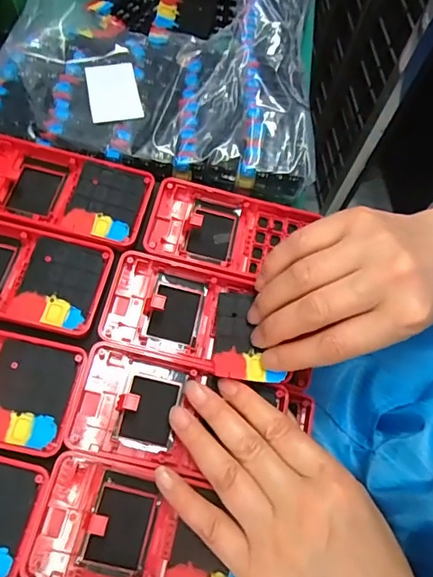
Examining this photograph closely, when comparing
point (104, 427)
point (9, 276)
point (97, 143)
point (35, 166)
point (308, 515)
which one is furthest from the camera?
point (97, 143)

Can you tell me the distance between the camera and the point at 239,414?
0.28m

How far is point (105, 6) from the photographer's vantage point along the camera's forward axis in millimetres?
484

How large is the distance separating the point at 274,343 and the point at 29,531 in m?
0.16

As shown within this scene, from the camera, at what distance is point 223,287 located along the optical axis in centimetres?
32.6

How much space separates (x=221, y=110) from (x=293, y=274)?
8.28 inches

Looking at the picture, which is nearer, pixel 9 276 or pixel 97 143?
pixel 9 276

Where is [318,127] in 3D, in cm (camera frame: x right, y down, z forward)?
(22.2, -35.2, 104.2)

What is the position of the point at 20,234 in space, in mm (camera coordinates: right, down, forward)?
(-129, -36, 320)

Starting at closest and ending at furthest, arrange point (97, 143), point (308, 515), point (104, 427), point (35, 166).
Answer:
point (308, 515) → point (104, 427) → point (35, 166) → point (97, 143)

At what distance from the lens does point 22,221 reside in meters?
0.32

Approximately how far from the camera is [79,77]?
41.8cm

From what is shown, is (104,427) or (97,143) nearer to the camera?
(104,427)

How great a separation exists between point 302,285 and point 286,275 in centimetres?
1.2

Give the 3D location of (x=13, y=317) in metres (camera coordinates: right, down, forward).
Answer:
(-0.124, 0.017, 0.299)

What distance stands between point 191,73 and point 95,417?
1.014ft

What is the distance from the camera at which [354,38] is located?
84.6 cm

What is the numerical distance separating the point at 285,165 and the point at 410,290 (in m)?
0.19

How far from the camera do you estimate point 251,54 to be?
17.30 inches

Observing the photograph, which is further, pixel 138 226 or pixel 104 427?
pixel 138 226

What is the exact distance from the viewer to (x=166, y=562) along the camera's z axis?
26.4 centimetres

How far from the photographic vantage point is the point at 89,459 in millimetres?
275
